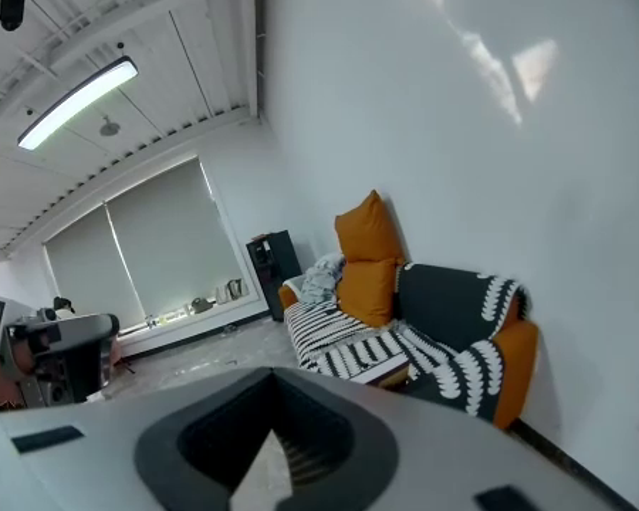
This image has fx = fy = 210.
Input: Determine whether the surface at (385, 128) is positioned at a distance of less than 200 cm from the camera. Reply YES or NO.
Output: YES
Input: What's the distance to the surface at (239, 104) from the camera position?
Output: 241.7 cm
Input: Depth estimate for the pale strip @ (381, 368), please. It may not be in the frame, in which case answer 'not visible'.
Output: 45.9 cm
